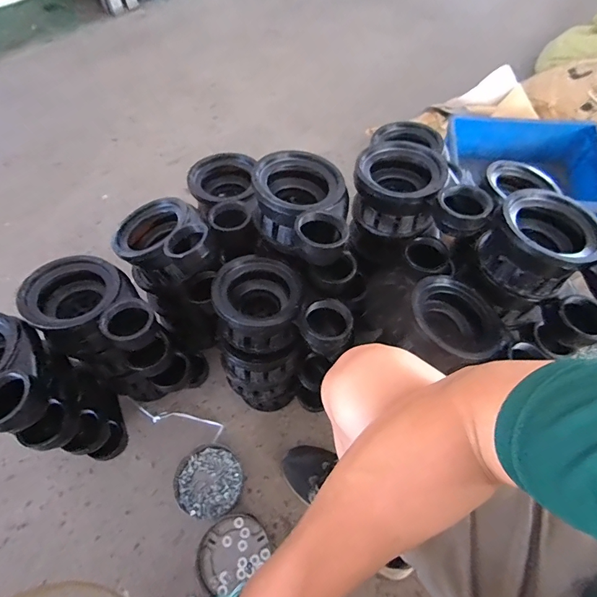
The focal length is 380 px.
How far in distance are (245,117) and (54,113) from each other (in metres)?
0.697

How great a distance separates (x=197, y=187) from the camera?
0.721 metres

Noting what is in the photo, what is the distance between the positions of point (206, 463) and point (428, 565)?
0.503 m

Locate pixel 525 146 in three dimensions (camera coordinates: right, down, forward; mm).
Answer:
(632, -423, 1070)

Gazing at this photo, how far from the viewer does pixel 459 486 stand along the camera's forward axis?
0.282 metres

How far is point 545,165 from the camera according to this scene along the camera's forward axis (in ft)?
3.524

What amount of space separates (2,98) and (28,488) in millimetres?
1443

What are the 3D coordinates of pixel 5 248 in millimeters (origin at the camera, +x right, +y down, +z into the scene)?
(-836, -142, 1098)

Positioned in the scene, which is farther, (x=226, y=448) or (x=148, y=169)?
(x=148, y=169)

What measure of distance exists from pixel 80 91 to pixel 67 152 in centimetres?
35.9

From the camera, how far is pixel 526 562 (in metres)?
0.346

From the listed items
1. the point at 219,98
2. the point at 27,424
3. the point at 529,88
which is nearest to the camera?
the point at 27,424

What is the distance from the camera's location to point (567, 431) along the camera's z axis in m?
0.219

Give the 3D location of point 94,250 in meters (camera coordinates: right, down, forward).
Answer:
(-0.576, -0.136, 1.085)

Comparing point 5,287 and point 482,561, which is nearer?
point 482,561

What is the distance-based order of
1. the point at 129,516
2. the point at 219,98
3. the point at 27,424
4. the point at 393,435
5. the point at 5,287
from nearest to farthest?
the point at 393,435 → the point at 27,424 → the point at 129,516 → the point at 5,287 → the point at 219,98

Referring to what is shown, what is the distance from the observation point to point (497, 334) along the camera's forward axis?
1.904 ft

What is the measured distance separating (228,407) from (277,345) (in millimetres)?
313

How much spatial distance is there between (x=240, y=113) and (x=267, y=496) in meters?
1.238

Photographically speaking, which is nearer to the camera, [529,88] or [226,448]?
[226,448]

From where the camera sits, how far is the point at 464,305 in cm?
60.5

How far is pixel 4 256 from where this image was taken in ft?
3.559

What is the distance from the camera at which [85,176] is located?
4.084 ft
